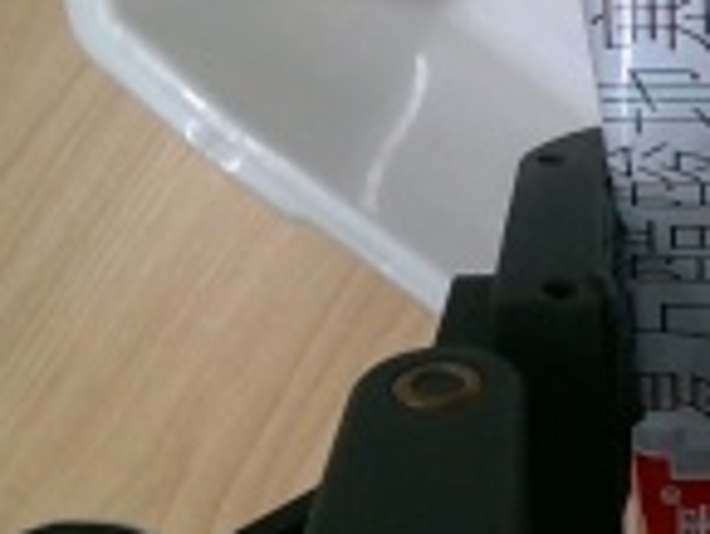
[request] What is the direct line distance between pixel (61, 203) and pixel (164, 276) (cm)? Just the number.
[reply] 3.4
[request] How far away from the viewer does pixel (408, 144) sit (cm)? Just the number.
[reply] 19.6
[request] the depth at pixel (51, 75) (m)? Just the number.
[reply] 0.310
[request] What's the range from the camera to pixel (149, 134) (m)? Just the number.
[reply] 0.306
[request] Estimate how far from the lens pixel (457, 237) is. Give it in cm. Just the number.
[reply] 16.9
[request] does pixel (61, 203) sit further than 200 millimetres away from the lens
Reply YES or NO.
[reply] YES
